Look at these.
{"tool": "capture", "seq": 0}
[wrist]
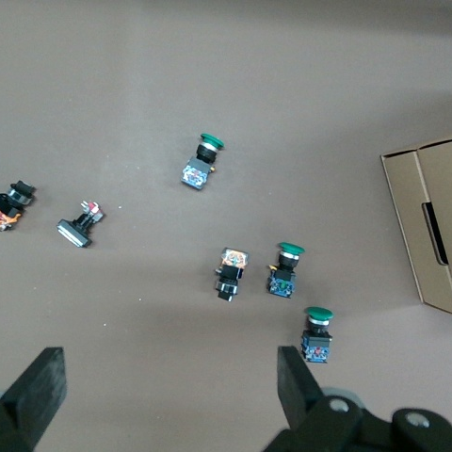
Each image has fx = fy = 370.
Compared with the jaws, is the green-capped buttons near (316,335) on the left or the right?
Right.
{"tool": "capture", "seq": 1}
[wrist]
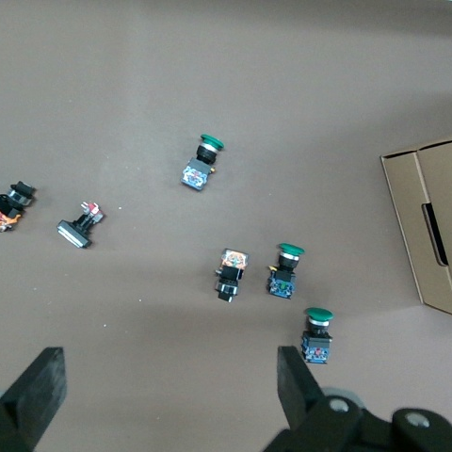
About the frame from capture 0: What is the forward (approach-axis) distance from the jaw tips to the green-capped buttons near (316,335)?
About 0.364 meters.
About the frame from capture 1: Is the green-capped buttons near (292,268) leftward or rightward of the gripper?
Right.
